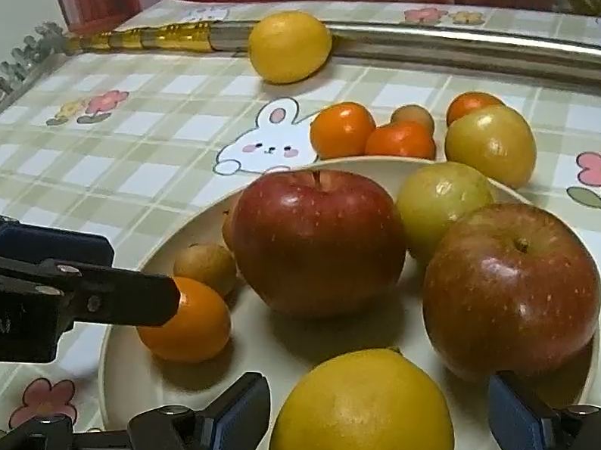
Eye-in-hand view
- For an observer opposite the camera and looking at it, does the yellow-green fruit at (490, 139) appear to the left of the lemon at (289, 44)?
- Yes.
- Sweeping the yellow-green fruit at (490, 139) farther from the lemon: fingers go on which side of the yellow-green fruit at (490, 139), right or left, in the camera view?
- Left.
